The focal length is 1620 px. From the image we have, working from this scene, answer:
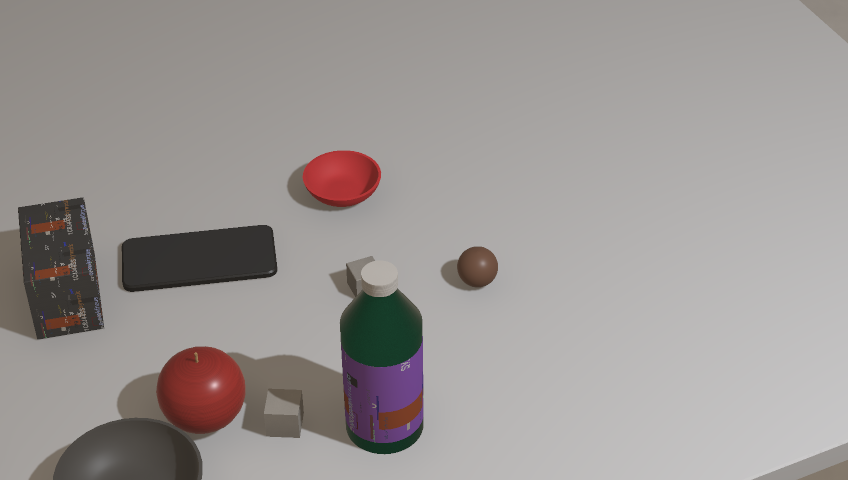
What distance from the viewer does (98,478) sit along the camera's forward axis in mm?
1389

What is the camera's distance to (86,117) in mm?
1776

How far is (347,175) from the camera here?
1691 mm

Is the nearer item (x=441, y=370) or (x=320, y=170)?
(x=441, y=370)

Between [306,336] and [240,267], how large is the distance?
0.11 metres

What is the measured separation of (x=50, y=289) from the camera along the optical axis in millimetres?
1485

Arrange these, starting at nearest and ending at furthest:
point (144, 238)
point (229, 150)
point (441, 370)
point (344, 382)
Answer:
1. point (344, 382)
2. point (441, 370)
3. point (144, 238)
4. point (229, 150)

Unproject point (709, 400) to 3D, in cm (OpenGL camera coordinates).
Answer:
(25.8, -14.5, -146.0)

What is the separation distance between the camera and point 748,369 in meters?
1.49

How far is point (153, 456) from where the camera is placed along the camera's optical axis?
55.22 inches

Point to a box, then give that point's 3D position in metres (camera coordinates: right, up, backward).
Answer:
(60, 268), at (-0.334, -0.026, -1.485)

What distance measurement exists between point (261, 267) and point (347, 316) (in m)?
0.26

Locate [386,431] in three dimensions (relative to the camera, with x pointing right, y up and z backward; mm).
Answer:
(-32, -165, -1395)

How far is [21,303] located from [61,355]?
86 millimetres

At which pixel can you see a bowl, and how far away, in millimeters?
(342, 178), 1689 millimeters

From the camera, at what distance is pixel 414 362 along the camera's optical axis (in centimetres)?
135.7

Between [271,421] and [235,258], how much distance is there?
0.757ft

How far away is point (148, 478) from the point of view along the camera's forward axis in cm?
139.2
